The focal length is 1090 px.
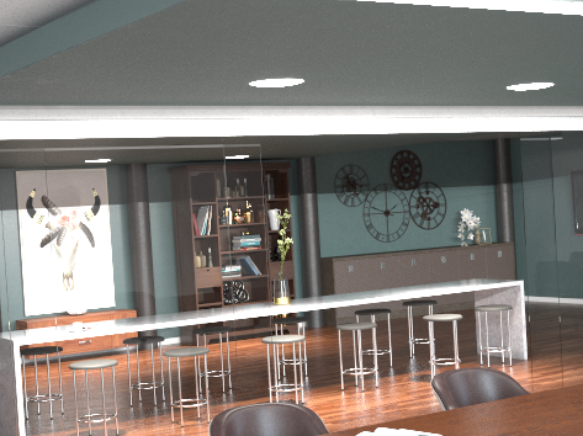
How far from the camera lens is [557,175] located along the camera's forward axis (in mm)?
7470

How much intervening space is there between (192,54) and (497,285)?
19.6ft

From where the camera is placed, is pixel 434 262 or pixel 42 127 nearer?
pixel 42 127

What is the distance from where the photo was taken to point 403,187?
46.4 feet

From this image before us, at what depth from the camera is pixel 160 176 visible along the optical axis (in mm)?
5872

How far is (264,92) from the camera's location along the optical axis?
5412 mm

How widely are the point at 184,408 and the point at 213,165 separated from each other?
1337mm

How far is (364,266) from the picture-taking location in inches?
524

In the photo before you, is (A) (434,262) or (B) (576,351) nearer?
(B) (576,351)

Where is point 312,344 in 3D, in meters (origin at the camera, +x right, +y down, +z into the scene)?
(0.22, 1.34, 11.54)

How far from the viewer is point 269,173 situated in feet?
42.5

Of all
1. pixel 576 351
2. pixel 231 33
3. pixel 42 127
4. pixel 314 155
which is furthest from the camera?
pixel 314 155

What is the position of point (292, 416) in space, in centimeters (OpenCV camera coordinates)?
(0, 71, 388)

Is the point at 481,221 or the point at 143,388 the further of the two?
the point at 481,221

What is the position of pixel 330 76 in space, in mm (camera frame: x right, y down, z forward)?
(177, -629, 4895)

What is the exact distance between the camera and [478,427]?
140 inches

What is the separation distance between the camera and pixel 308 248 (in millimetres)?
13102

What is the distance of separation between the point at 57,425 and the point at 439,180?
31.6ft

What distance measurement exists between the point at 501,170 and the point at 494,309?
19.5 ft

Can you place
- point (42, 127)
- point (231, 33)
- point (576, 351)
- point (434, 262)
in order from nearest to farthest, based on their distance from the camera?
point (231, 33), point (42, 127), point (576, 351), point (434, 262)

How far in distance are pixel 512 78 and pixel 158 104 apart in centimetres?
179

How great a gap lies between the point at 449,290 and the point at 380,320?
434 cm

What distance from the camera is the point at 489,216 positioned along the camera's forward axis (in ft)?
49.1
